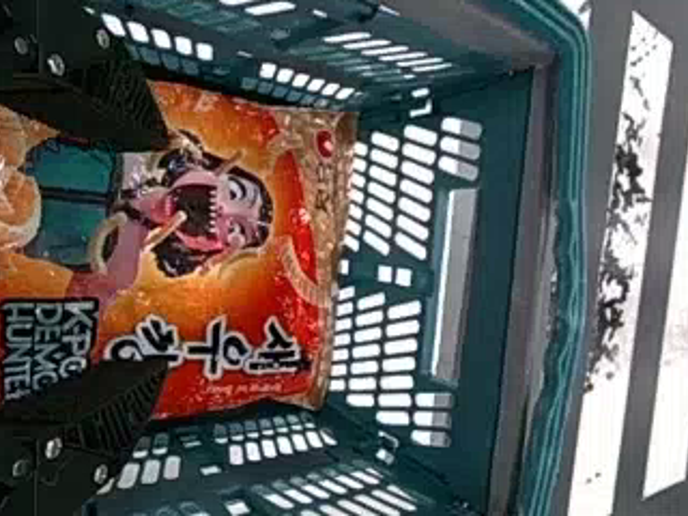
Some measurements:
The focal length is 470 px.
pixel (643, 416) compared to pixel (600, 254), nearer: pixel (600, 254)
distance camera to pixel (600, 482): 2.18 m
pixel (665, 373) compared to pixel (643, 99), nearer: pixel (643, 99)
pixel (665, 278) distance from viewpoint: 2.39 m
pixel (658, 323) depth value: 2.39 m
